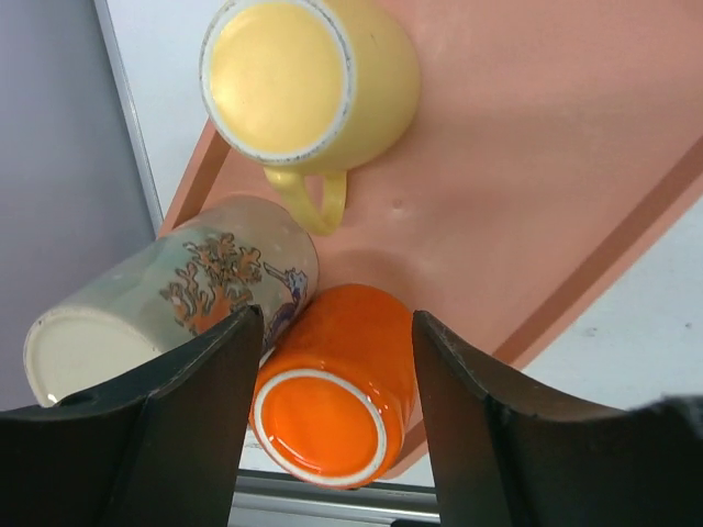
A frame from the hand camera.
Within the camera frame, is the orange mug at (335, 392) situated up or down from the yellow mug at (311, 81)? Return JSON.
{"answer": "down"}
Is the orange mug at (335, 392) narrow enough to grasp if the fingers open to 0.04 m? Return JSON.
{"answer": false}
